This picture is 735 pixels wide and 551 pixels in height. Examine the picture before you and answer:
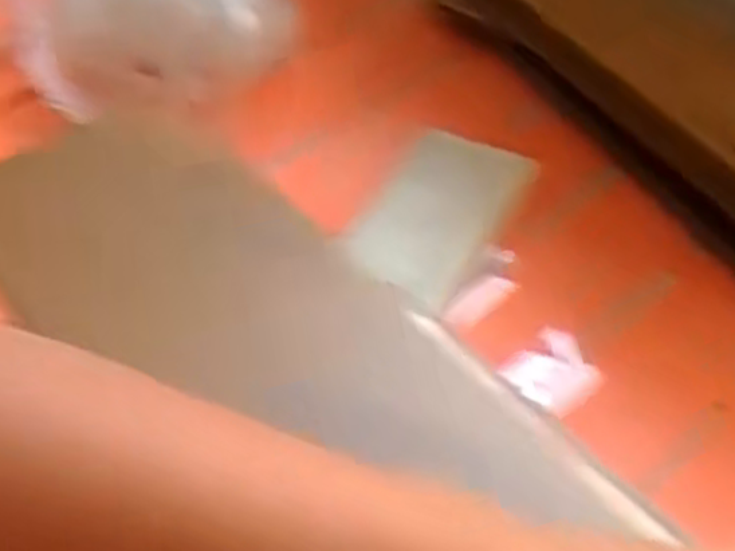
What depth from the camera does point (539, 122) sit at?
0.87 m

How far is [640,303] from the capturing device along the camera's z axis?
2.521 ft

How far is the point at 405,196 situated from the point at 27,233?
0.34 metres

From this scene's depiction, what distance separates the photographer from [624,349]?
74.6cm

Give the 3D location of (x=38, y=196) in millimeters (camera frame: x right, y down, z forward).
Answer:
(-174, -42, 536)

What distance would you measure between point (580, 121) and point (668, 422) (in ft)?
0.94

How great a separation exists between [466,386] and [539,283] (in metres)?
0.31

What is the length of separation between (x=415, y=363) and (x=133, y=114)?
52.5 centimetres

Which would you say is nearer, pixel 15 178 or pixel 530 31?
pixel 15 178

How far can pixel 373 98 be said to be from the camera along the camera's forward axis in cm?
96.1

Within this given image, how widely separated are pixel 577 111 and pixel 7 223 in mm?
511

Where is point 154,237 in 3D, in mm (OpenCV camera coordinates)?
(-115, -20, 549)

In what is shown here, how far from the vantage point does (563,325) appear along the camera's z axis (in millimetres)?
756

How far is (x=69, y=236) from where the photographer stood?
21.47 inches

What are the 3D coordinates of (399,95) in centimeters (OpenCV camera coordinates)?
(3.0, -17.2, 95.9)

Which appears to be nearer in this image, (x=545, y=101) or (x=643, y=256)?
(x=643, y=256)

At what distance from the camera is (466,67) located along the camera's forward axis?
94.7 cm

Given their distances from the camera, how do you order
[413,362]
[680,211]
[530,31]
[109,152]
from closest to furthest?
[413,362] → [109,152] → [680,211] → [530,31]

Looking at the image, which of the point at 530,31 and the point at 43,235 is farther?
the point at 530,31

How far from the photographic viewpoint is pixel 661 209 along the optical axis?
2.671 feet

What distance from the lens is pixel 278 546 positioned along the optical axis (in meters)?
0.27

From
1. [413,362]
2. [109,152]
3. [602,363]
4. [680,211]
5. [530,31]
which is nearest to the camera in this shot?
[413,362]
